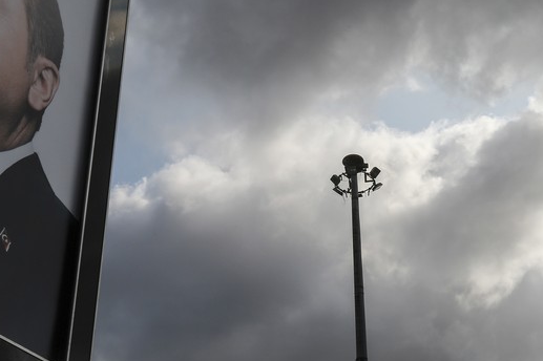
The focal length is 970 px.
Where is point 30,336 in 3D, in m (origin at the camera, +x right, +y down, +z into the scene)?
(-3.95, 2.56, 15.91)

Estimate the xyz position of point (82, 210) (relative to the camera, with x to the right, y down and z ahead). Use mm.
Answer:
(-3480, 550, 17799)

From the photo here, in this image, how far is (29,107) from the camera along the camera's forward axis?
17.6m

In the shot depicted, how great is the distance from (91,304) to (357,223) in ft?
19.4

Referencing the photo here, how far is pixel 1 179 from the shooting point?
53.4 feet

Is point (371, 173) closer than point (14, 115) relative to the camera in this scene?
No

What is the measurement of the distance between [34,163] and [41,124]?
0.91 m

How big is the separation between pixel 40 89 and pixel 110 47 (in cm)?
268

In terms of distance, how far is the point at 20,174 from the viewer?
1672 cm

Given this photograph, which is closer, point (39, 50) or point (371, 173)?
point (39, 50)

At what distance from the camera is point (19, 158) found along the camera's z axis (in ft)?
55.4

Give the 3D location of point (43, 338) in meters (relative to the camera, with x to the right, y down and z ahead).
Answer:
(-3.80, 2.63, 16.15)

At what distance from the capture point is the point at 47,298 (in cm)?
1653

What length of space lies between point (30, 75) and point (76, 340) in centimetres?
497

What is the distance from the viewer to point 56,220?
17236 millimetres

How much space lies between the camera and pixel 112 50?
20304 millimetres

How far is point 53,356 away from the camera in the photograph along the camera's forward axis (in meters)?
16.2

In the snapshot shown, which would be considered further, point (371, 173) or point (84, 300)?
point (371, 173)

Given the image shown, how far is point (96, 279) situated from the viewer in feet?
57.7

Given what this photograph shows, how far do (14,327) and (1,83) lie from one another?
14.4 ft

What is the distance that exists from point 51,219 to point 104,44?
4577 mm
